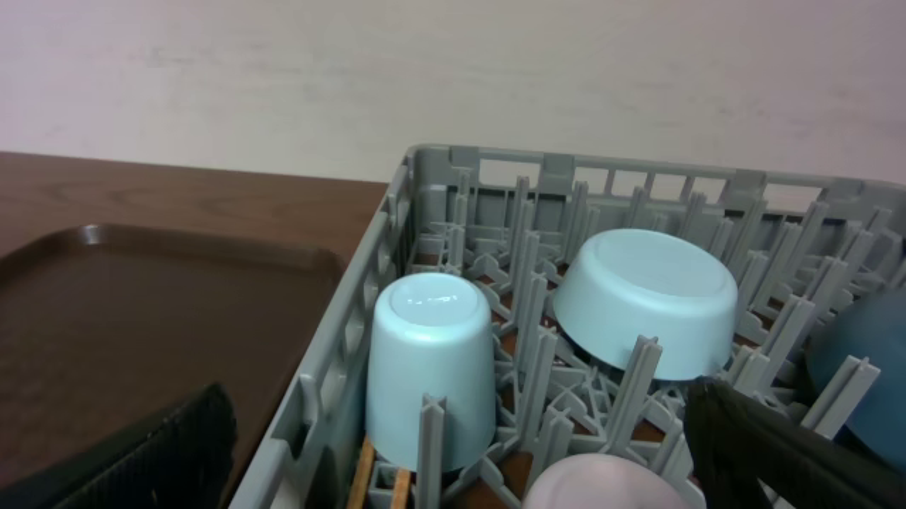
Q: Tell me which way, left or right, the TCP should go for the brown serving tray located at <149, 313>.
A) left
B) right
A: A
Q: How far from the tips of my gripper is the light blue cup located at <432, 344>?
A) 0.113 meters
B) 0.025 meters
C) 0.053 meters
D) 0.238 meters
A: A
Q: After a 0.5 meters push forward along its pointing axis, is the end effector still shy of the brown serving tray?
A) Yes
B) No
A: B
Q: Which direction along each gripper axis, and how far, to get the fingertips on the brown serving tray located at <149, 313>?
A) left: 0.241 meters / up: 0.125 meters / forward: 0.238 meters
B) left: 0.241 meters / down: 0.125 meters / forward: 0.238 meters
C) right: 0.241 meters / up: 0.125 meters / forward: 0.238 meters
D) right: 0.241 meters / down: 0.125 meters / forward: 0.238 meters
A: B
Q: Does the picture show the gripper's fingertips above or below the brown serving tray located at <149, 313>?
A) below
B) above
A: A
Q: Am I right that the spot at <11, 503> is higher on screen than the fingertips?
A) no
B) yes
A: A
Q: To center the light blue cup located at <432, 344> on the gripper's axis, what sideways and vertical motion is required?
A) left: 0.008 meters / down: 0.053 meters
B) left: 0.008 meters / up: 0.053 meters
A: A
